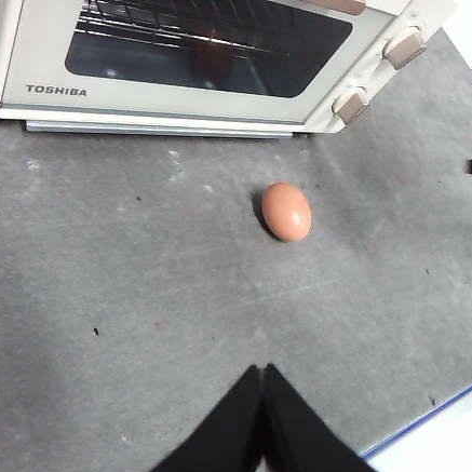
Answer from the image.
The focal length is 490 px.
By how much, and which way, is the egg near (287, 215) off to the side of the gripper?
About 2.2 cm right, I think.
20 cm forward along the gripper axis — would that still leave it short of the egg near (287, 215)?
yes
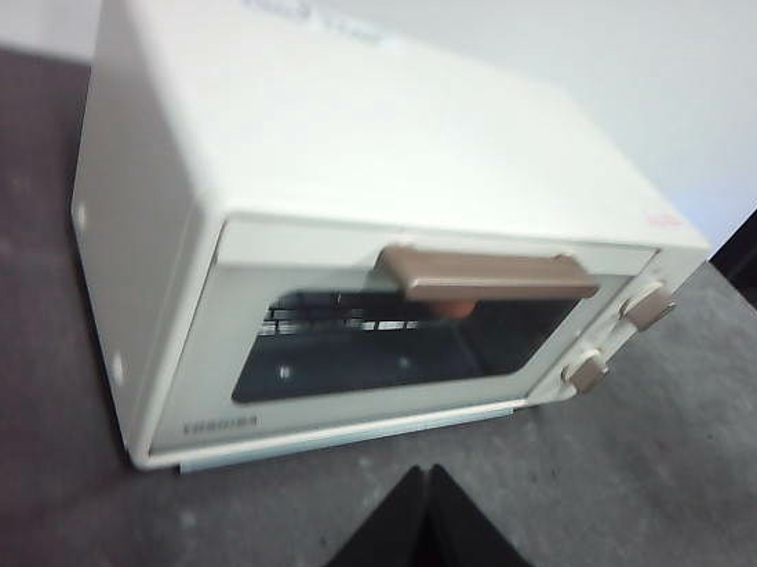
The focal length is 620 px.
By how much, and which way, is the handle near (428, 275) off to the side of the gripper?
About 0.1 cm left, I think.
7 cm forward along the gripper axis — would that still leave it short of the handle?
yes
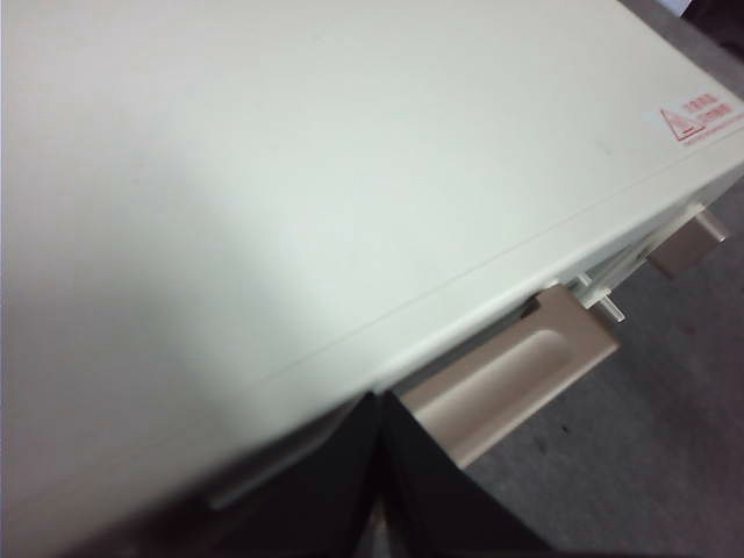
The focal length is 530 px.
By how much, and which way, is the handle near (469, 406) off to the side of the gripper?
About 2.1 cm right, I think.
